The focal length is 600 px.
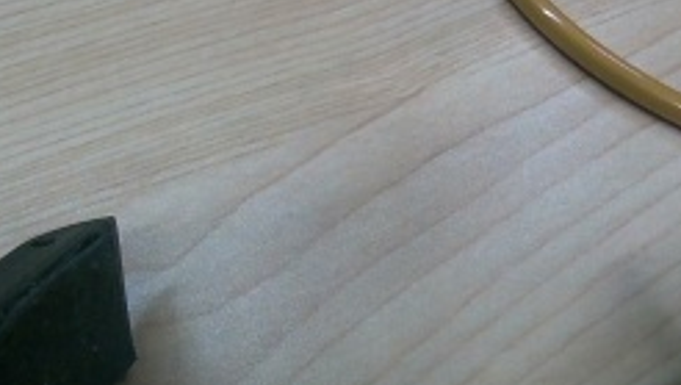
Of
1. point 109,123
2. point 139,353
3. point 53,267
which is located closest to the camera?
point 53,267

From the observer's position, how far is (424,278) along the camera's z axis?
0.10m

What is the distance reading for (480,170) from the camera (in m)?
0.11

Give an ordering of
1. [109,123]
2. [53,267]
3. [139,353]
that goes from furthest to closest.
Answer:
[109,123] > [139,353] > [53,267]

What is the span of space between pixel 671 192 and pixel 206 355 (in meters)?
0.09

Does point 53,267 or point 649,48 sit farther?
point 649,48

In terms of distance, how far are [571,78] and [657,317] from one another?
0.05 metres

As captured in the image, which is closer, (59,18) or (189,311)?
(189,311)

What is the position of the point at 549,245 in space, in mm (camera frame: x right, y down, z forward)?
(37, 9, 105)

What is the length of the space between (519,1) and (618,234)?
5.5 centimetres

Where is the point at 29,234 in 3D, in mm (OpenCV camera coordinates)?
(-56, 8, 109)

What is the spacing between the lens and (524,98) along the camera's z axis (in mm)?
119

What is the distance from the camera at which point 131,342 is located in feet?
0.31

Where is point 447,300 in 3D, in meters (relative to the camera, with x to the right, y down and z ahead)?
(0.018, 0.018, 0.101)

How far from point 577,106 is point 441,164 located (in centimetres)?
3.1

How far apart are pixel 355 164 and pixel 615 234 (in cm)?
4.8

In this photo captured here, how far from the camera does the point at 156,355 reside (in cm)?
9.8

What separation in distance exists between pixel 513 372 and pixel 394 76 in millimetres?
62

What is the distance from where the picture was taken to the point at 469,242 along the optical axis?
105 mm

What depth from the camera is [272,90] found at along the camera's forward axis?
0.401 ft

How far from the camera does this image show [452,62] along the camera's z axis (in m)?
0.12

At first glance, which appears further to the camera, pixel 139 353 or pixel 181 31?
pixel 181 31

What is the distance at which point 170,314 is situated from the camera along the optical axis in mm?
101
